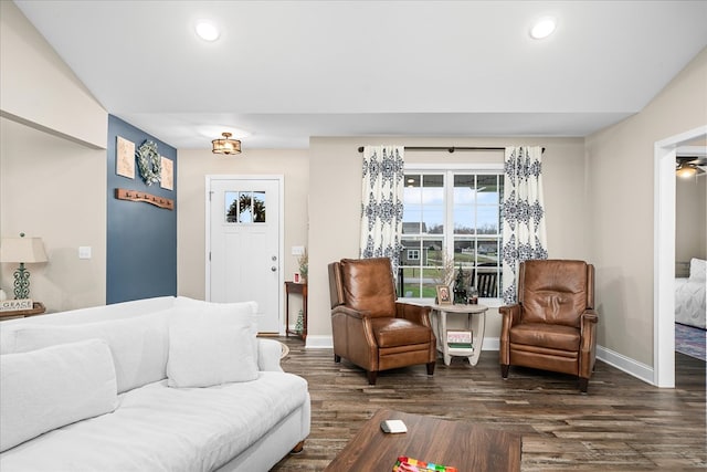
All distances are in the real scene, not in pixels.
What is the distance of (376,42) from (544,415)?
120 inches

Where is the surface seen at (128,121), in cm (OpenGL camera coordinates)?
(-227, 116, -414)

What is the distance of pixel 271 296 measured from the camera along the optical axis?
5402 mm

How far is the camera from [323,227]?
4688 mm

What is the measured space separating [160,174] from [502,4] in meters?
4.00

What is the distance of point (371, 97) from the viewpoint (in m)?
3.69

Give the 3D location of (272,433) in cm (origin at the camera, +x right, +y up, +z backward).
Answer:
(-41, -100, -208)

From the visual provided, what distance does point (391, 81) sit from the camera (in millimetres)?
3549

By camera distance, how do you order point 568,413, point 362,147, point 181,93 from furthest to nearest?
1. point 362,147
2. point 181,93
3. point 568,413

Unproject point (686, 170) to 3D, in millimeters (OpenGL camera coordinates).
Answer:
(4814, 942, -5945)

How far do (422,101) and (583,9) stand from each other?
134cm

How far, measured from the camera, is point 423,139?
4.71 metres

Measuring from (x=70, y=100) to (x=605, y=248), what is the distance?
5269 mm

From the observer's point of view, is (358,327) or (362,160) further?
(362,160)

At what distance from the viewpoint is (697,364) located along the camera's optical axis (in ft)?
13.7

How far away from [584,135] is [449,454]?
421cm

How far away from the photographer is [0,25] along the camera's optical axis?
2898 mm

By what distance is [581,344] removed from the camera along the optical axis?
3.42 meters

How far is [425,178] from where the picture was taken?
477 cm

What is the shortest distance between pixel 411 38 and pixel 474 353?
2977mm

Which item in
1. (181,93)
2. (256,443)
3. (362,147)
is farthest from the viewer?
(362,147)

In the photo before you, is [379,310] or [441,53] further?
[379,310]
